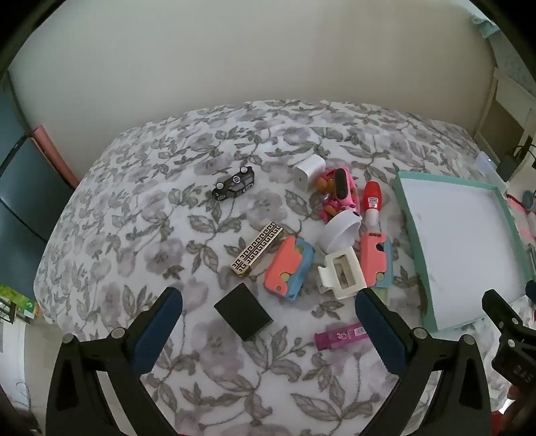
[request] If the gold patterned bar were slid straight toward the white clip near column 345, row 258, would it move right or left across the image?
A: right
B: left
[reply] A: right
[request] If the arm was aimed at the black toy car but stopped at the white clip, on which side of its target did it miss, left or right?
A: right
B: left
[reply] A: right
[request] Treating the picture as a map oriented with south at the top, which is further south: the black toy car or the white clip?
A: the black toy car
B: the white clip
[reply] A: the black toy car
